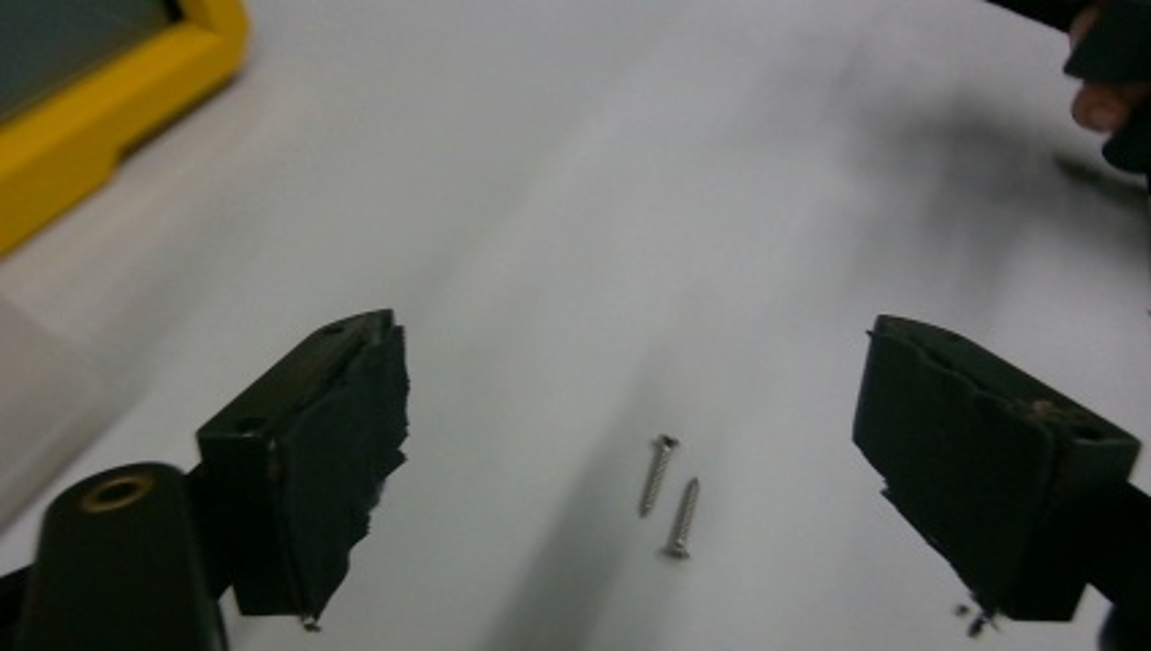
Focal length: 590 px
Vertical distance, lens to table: 172 millimetres
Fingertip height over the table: 72 millimetres
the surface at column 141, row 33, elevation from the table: 28 millimetres
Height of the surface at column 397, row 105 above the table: 0 millimetres
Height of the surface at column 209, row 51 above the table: 21 millimetres
